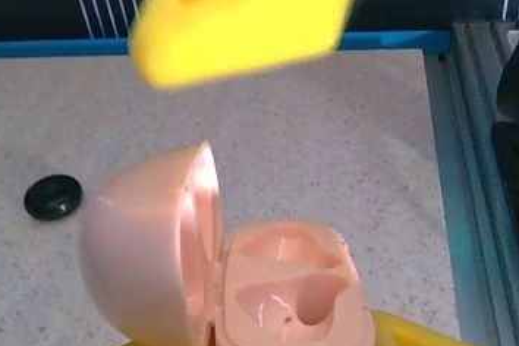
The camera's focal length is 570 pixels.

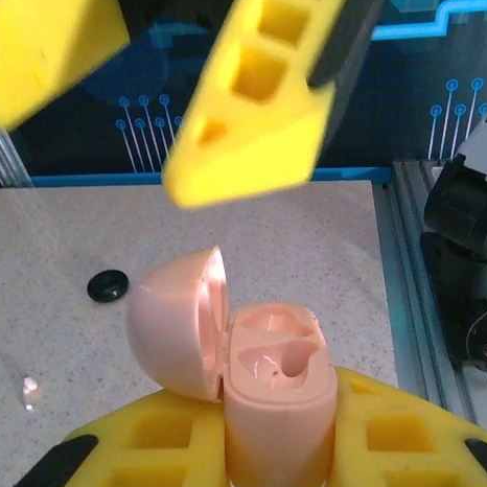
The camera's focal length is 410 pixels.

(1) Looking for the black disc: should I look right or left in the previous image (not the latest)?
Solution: Left
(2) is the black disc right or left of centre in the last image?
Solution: Left
